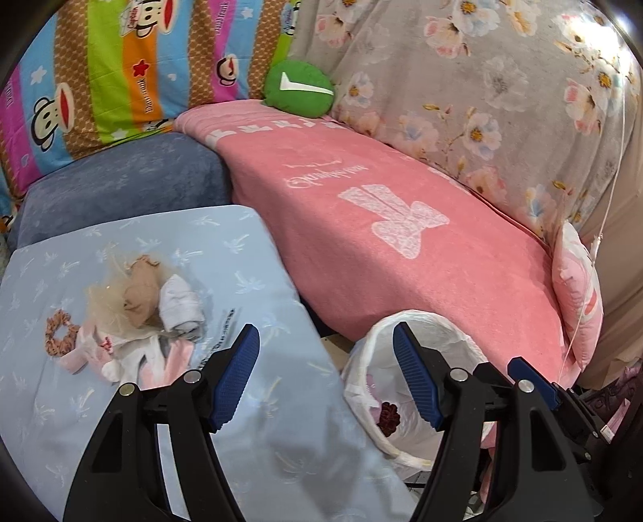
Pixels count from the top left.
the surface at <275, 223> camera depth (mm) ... 569
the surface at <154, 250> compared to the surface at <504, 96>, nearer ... surface at <154, 250>
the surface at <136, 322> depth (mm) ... 209
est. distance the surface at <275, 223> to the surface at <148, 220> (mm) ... 292
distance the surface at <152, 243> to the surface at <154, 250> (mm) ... 19
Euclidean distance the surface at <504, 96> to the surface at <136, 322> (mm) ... 1103
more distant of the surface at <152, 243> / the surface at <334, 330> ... surface at <334, 330>
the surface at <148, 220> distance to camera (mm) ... 384
